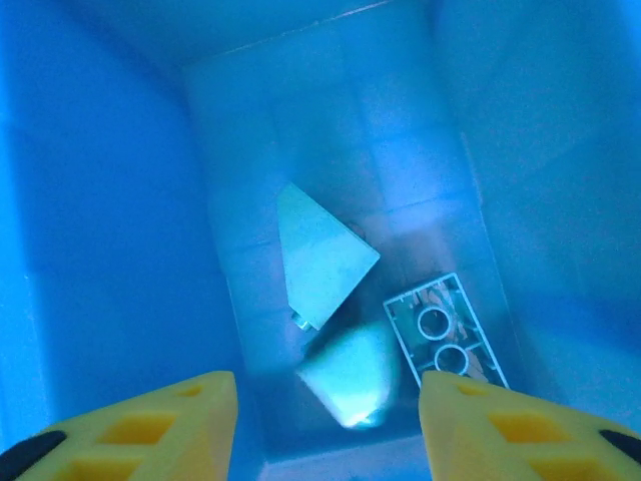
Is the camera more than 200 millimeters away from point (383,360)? no
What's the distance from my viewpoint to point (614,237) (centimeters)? 9.2 centimeters or so.
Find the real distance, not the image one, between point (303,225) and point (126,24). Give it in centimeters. The distance is about 10.7 centimeters.
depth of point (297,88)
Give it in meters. About 0.195 meters from the camera.
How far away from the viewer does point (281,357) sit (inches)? Depth: 7.2 inches.
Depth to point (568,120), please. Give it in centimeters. It's roughly 9.8 centimeters from the lens.
